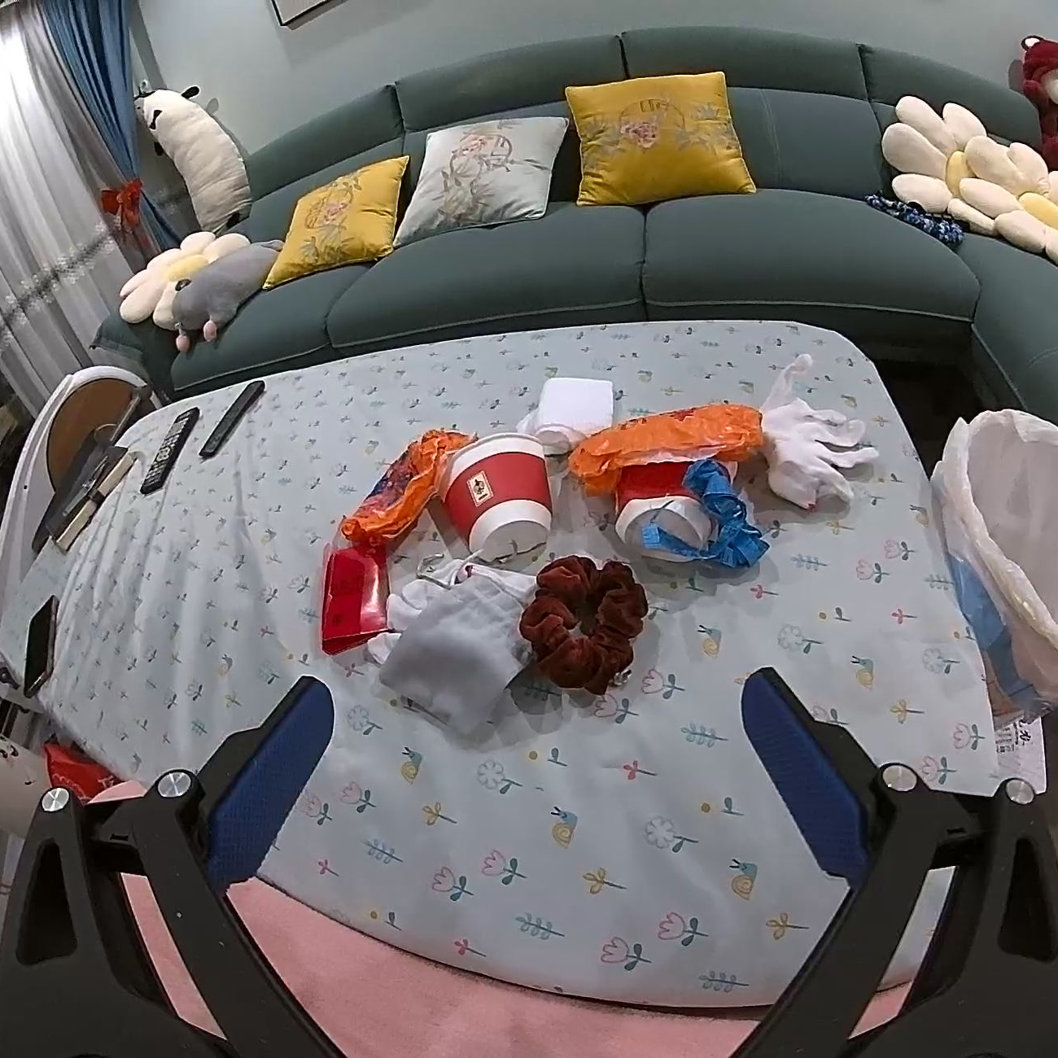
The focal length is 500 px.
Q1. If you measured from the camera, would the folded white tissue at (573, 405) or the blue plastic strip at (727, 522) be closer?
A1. Looks like the blue plastic strip.

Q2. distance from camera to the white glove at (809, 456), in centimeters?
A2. 30.3 cm or so.

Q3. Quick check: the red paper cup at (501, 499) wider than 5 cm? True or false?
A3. true

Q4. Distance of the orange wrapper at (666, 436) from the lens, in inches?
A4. Roughly 12.3 in.

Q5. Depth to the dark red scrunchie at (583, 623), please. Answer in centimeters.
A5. Close to 28.9 cm.

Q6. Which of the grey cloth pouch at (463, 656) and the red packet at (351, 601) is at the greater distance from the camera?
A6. That would be the red packet.

